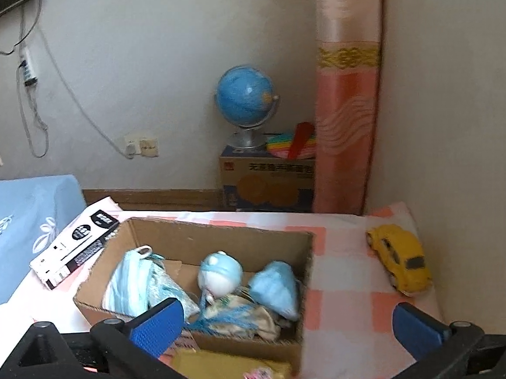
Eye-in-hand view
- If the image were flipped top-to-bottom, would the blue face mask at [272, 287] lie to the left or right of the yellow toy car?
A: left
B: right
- A
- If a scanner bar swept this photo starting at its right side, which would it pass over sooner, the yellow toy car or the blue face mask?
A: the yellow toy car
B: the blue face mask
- A
